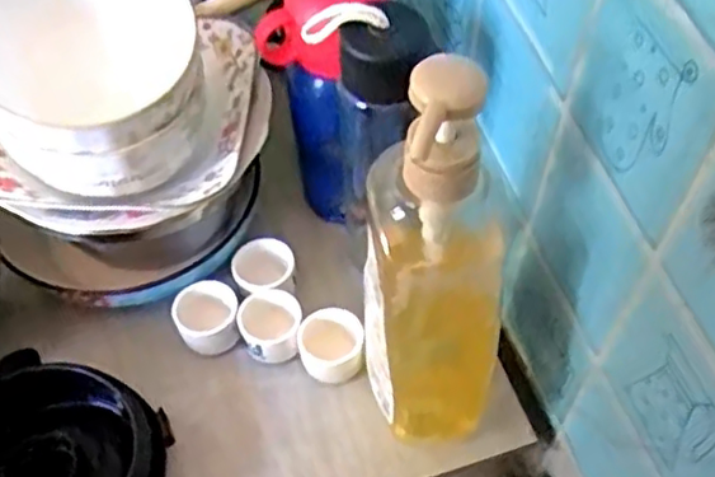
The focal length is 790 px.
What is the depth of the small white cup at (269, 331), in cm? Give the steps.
Edges: (270, 289), (270, 364)
True size: about 5.2 cm
Size in the image = 364 - 289 = 75 px
Distance = focal length * true size / size in the image = 790 * 5.2 / 75 = 54.8 cm
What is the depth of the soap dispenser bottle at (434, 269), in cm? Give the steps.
Edges: (441, 52), (432, 439)
True size: about 20.3 cm
Size in the image = sqrt((441 - 432)^2 + (439 - 52)^2) = 387 px
Distance = focal length * true size / size in the image = 790 * 20.3 / 387 = 41.4 cm
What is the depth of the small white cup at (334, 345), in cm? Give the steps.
Edges: (330, 307), (330, 384)
True size: about 5.3 cm
Size in the image = 384 - 307 = 77 px
Distance = focal length * true size / size in the image = 790 * 5.3 / 77 = 54.4 cm
